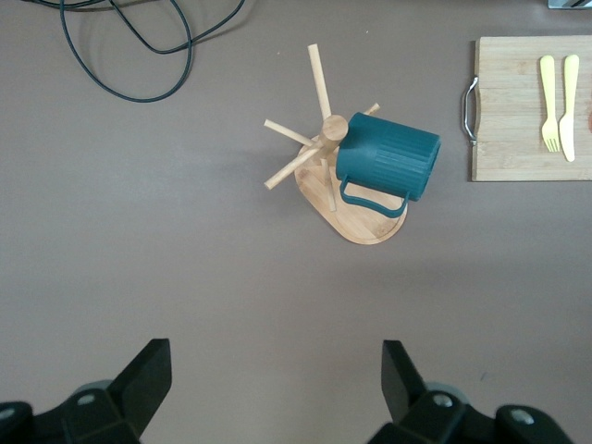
[request] Depth reading at the spot at pixel (193, 64)?
[reply] 614 mm
[request] Camera-to-spot at pixel (437, 248) range?
[reply] 640 mm
[request] What depth does the camera see the spot at pixel (476, 331) at?
[reply] 652 mm
[request] Is the spot at pixel (540, 112) less than 500 mm from the camera? True or false?
[reply] False
[request] Give the depth of the spot at pixel (290, 237) relative to the camera.
[reply] 639 mm
